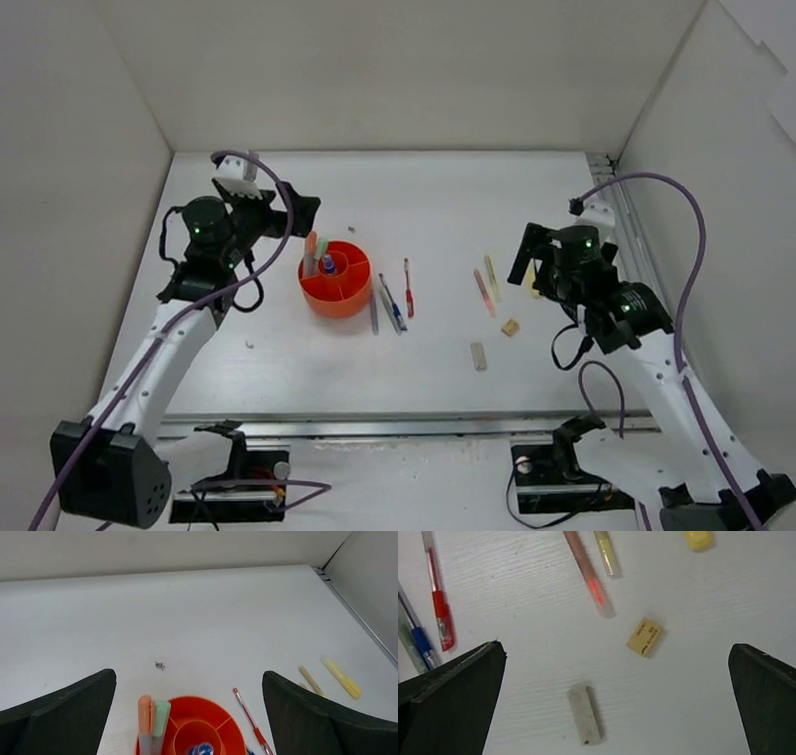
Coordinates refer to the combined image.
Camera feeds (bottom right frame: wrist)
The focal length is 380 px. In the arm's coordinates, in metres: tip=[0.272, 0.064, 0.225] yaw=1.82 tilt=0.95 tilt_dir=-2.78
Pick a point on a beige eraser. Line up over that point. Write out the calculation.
Beige eraser: at (643, 637)
Going straight down, the gripper lands at: (654, 639)
Gap right in the picture ≈ -0.010 m
Gap up in the picture ≈ 0.002 m
Picture right, in the arm's axes = (cos(yaw), sin(yaw)) = (cos(1.82), sin(1.82)) = (-0.247, 0.969)
Picture up, in the arm's axes = (-sin(yaw), cos(yaw)) = (-0.969, -0.247)
Move = gap right · picture right + gap up · picture up = -0.010 · (-0.247, 0.969) + 0.002 · (-0.969, -0.247) = (0.001, -0.010) m
New position = tip + move = (0.272, 0.064) + (0.001, -0.010) = (0.273, 0.054) m
Length of the move = √(0.001² + (-0.010)²) = 0.010 m
Lined up before the move (within 0.02 m)? 0.010 < 0.02, so yes
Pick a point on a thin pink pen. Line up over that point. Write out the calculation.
Thin pink pen: at (584, 561)
Going straight down, the gripper lands at: (654, 639)
Gap right in the picture ≈ -0.069 m
Gap up in the picture ≈ 0.077 m
Picture right, in the arm's axes = (cos(yaw), sin(yaw)) = (cos(1.82), sin(1.82)) = (-0.247, 0.969)
Picture up, in the arm's axes = (-sin(yaw), cos(yaw)) = (-0.969, -0.247)
Move = gap right · picture right + gap up · picture up = -0.069 · (-0.247, 0.969) + 0.077 · (-0.969, -0.247) = (-0.058, -0.086) m
New position = tip + move = (0.272, 0.064) + (-0.058, -0.086) = (0.214, -0.022) m
Length of the move = √((-0.058)² + (-0.086)²) = 0.104 m
Lined up before the move (within 0.02 m)? 0.104 ≥ 0.02, so no
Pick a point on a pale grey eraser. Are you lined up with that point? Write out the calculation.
Pale grey eraser: at (584, 713)
Going straight down, the gripper lands at: (654, 639)
Gap right in the picture ≈ -0.067 m
Gap up in the picture ≈ -0.071 m
Picture right, in the arm's axes = (cos(yaw), sin(yaw)) = (cos(1.82), sin(1.82)) = (-0.247, 0.969)
Picture up, in the arm's axes = (-sin(yaw), cos(yaw)) = (-0.969, -0.247)
Move = gap right · picture right + gap up · picture up = -0.067 · (-0.247, 0.969) + (-0.071) · (-0.969, -0.247) = (0.085, -0.047) m
New position = tip + move = (0.272, 0.064) + (0.085, -0.047) = (0.357, 0.017) m
Length of the move = √(0.085² + (-0.047)²) = 0.097 m
Lined up (within 0.02 m)? 0.097 ≥ 0.02, so no
